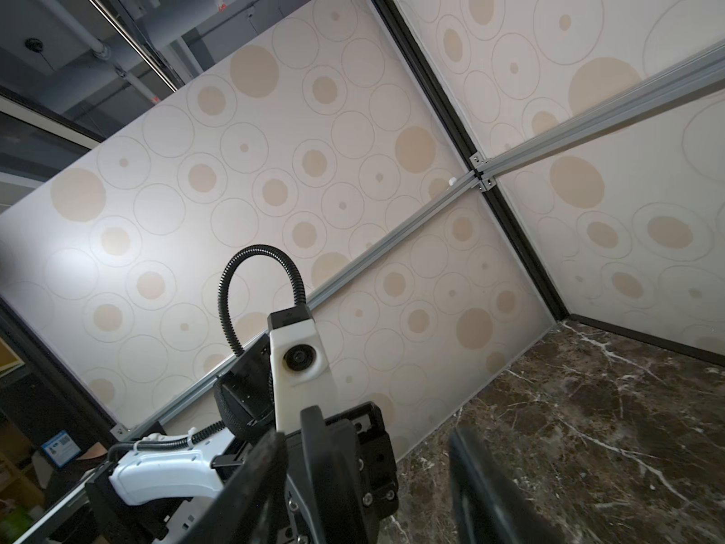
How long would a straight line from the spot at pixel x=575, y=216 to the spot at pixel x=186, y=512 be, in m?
approximately 0.78m

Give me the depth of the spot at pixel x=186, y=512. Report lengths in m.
approximately 0.37m

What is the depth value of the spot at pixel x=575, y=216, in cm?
approximately 61cm

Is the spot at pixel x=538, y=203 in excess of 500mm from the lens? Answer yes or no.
yes

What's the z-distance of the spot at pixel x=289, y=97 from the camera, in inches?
approximately 28in

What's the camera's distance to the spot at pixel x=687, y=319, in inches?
approximately 20in

